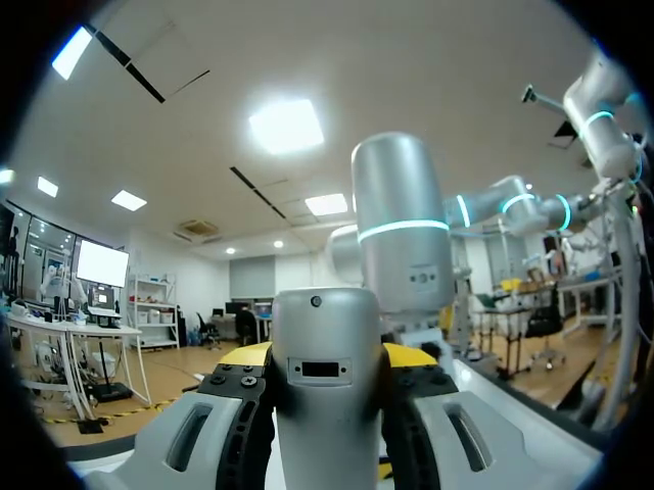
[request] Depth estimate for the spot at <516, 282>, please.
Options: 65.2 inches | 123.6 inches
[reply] 123.6 inches
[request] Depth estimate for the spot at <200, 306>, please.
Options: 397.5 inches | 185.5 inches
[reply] 185.5 inches
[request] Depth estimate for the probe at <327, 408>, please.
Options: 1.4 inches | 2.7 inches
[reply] 2.7 inches
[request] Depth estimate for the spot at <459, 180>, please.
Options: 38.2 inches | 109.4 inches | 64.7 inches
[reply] 109.4 inches
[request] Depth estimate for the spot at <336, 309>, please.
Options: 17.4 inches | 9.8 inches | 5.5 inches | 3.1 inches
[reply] 3.1 inches
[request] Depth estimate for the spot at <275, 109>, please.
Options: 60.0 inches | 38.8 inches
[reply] 60.0 inches
